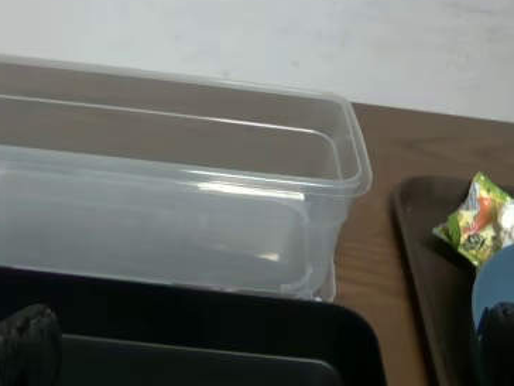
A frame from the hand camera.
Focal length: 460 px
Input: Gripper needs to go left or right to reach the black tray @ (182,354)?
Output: left
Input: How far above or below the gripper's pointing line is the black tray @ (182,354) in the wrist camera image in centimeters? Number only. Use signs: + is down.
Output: +14.1
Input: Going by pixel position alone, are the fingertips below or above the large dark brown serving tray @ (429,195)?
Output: below
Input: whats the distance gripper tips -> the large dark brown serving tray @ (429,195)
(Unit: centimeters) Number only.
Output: 36.6
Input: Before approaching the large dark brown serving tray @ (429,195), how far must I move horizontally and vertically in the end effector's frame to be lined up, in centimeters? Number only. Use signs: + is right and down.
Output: +15.0, +14.1
